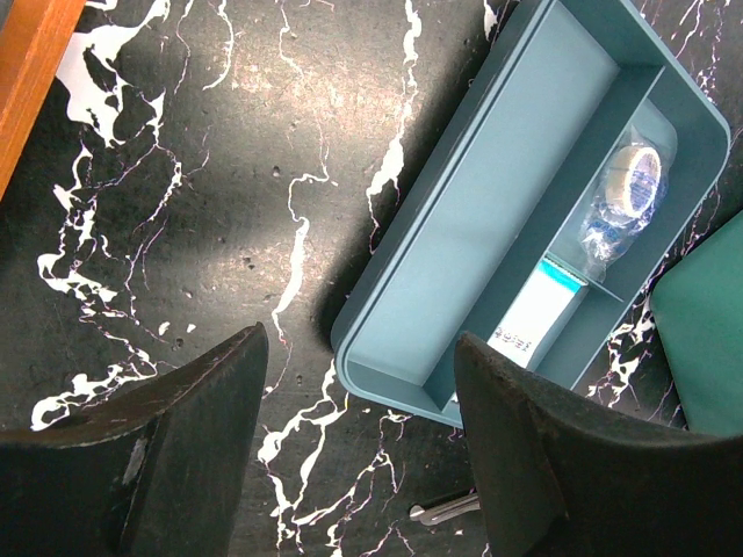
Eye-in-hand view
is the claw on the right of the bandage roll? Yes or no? no
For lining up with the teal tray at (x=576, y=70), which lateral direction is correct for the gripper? right
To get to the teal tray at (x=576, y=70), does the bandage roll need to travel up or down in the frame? up
